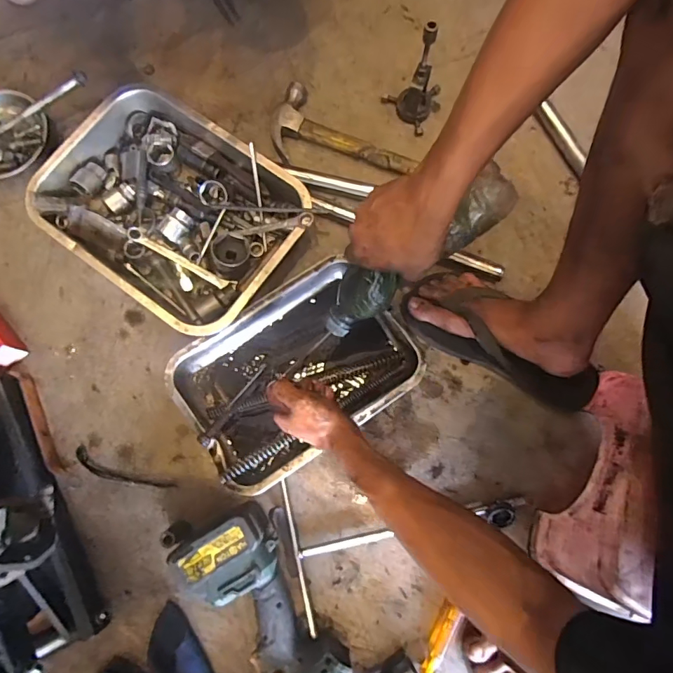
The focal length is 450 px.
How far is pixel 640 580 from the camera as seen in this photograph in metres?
0.46

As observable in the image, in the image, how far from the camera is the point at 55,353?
645 mm

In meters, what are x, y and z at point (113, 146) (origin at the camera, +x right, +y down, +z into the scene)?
(-0.343, -0.292, 0.687)

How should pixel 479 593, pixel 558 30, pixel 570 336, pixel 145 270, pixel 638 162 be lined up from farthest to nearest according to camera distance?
1. pixel 145 270
2. pixel 570 336
3. pixel 479 593
4. pixel 638 162
5. pixel 558 30

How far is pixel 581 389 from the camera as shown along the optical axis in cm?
61.0

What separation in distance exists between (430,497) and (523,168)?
1.741ft

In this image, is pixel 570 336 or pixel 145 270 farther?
pixel 145 270

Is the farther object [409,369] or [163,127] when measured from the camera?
[163,127]

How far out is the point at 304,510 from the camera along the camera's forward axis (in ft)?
1.97

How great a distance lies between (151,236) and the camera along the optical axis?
65.3cm

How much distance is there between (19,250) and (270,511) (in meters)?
0.54

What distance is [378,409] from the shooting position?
58.3cm

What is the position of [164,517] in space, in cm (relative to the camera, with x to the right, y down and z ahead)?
(-23.0, 24.1, 59.7)

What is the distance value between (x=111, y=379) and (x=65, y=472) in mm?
138

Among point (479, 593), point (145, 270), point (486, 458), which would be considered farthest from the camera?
point (145, 270)

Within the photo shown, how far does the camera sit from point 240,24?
763 millimetres

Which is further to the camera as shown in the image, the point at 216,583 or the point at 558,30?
the point at 216,583

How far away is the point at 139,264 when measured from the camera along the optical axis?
67.1 centimetres

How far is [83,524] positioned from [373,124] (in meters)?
0.72

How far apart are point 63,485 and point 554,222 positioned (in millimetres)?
801

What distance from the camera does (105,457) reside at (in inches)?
24.15

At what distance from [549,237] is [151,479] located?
26.34 inches

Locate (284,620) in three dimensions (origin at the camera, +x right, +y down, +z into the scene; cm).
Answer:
(-6.2, 34.0, 53.4)
